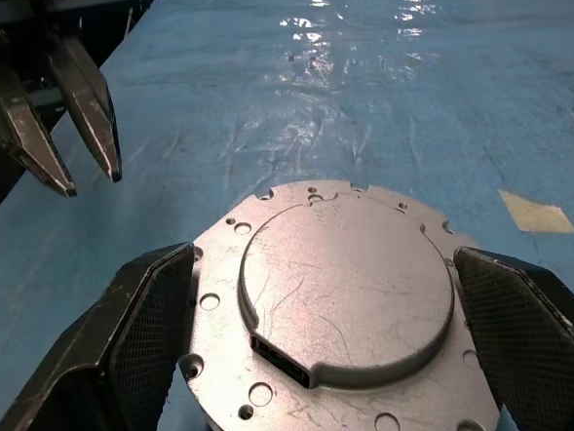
(1) How far is pixel x=137, y=374 from where the picture was taken?
Solution: The camera sees pixel x=137, y=374 at a depth of 0.067 meters.
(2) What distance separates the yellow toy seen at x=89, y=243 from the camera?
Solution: The camera can't see the yellow toy from here.
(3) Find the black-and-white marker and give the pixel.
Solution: I don't see the black-and-white marker anywhere in the frame.
(4) depth of the lid seen at x=341, y=283
Solution: The camera is separated from the lid seen at x=341, y=283 by 0.092 meters.
